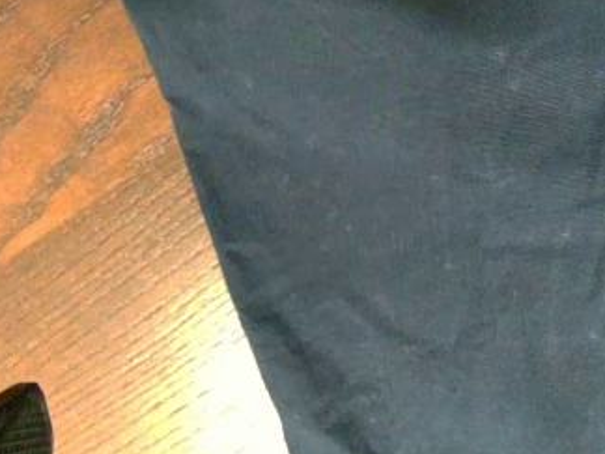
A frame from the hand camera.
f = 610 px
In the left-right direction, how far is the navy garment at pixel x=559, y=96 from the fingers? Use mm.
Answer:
right by 60 millimeters
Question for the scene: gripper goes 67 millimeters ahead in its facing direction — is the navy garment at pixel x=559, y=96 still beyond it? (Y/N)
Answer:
Y
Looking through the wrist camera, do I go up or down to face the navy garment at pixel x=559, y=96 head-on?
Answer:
up
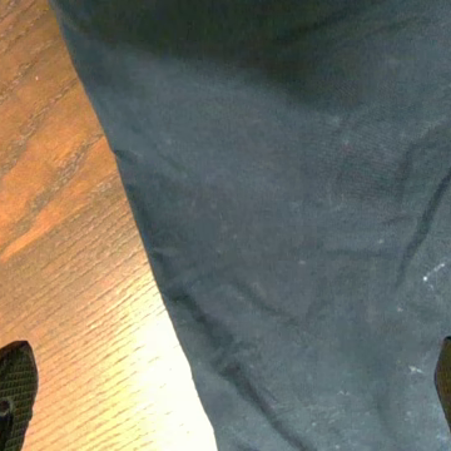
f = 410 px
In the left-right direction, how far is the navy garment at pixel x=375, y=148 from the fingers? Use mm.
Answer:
right by 59 millimeters
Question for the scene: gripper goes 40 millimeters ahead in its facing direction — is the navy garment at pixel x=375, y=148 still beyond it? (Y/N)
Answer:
Y
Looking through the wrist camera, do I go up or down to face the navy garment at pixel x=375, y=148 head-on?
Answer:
up
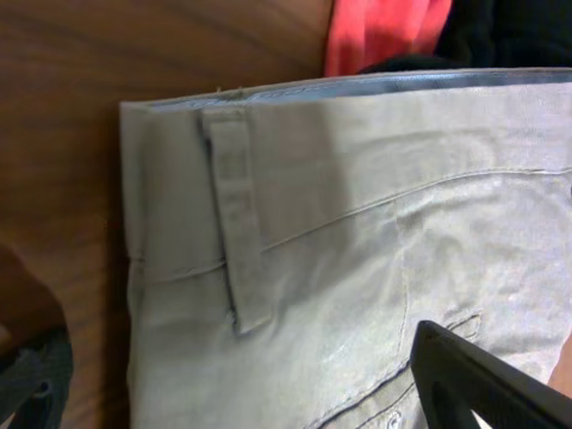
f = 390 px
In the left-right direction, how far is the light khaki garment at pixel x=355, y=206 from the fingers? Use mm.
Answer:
right by 35 millimeters
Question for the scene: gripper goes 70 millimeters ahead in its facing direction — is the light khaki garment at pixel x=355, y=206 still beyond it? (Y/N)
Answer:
N
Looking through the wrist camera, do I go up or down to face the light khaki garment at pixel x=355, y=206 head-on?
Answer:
up
